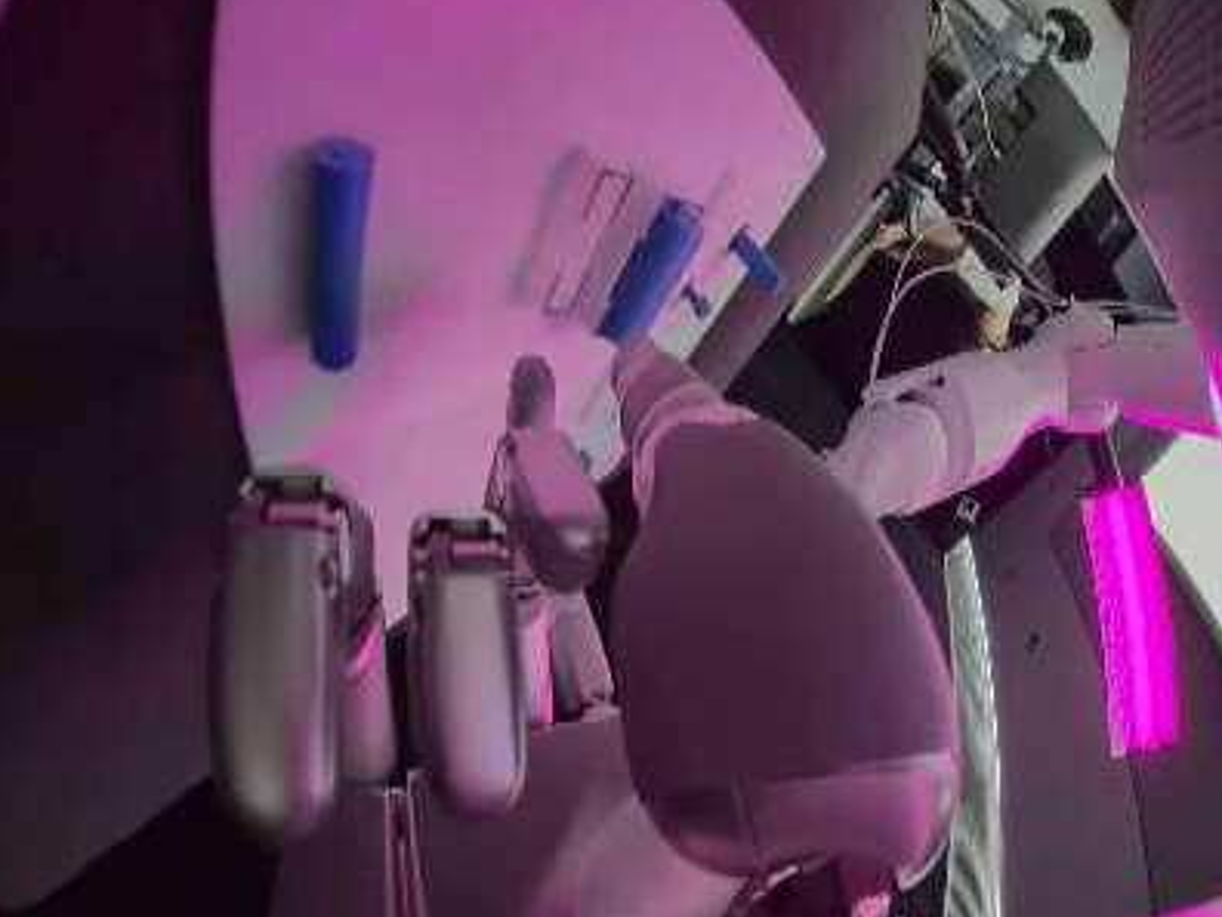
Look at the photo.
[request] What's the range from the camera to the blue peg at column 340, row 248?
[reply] The depth is 7.7 cm.
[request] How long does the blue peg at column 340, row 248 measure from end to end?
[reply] Around 4.8 cm long.
